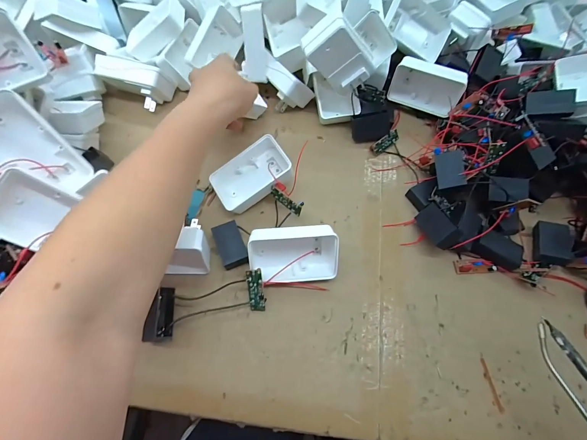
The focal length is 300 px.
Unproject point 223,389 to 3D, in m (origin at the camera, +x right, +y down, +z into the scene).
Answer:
(-0.065, 0.160, 0.278)

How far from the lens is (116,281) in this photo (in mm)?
182

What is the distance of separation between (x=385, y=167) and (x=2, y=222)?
1.299 ft

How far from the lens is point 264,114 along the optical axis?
1.388ft

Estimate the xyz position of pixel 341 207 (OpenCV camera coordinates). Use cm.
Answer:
(6.0, -1.5, 36.8)

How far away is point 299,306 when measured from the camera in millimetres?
311

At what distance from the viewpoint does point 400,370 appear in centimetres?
29.0

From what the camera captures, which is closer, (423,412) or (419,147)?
(423,412)

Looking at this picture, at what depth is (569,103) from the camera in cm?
35.0

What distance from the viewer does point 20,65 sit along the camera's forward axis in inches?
10.43

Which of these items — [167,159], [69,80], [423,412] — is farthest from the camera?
[69,80]

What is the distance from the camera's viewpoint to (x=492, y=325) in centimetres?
31.4

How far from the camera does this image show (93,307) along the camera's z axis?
0.541ft

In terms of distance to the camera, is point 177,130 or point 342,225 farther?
point 342,225

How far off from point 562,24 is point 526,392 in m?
0.557

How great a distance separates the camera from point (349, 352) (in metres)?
0.297

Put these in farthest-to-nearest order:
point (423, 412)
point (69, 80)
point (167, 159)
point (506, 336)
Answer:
1. point (69, 80)
2. point (506, 336)
3. point (423, 412)
4. point (167, 159)

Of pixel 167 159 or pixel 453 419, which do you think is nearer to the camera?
pixel 167 159

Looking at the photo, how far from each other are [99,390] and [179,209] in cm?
13.5

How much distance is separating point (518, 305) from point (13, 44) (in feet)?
1.824

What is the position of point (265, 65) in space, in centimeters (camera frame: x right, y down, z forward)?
(-3.8, -20.8, 39.6)

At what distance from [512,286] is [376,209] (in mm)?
172

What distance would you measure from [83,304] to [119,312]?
0.077 ft
